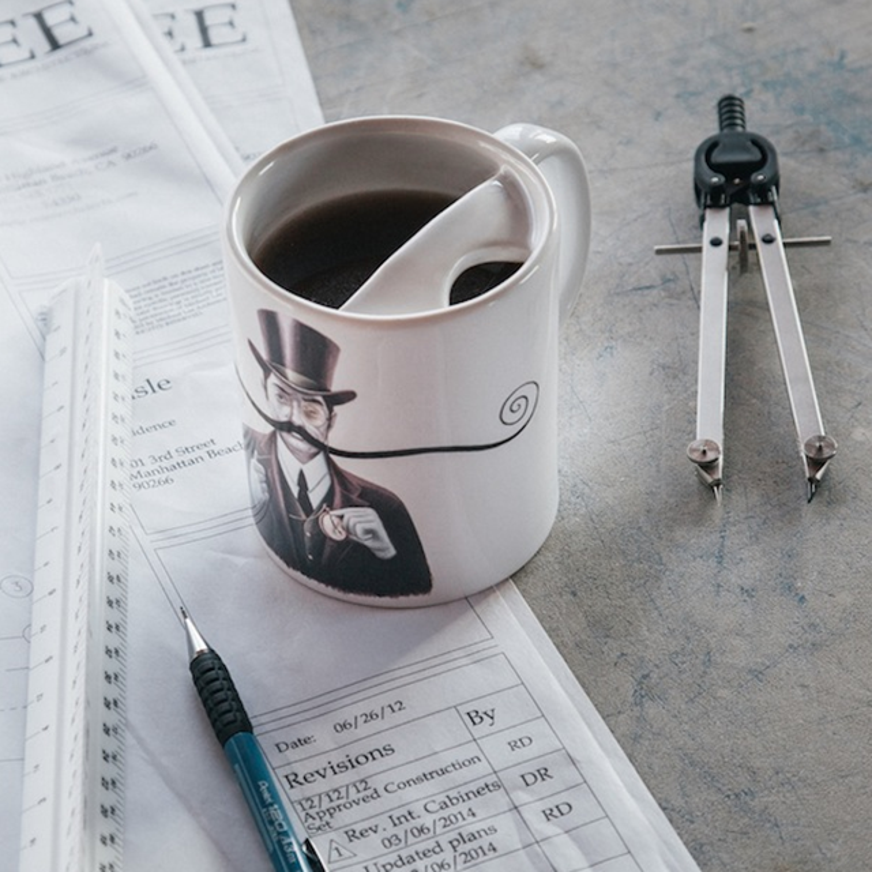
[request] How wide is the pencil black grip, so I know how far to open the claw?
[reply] 0.9 cm
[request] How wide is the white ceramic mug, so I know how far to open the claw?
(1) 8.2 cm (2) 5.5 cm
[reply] (1)
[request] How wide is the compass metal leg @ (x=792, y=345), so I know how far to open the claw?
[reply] 0.7 cm
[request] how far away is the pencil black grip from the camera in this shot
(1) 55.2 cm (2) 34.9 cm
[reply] (1)
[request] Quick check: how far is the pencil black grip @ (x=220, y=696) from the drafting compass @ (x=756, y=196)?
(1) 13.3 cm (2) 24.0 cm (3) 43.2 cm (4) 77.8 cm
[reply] (2)
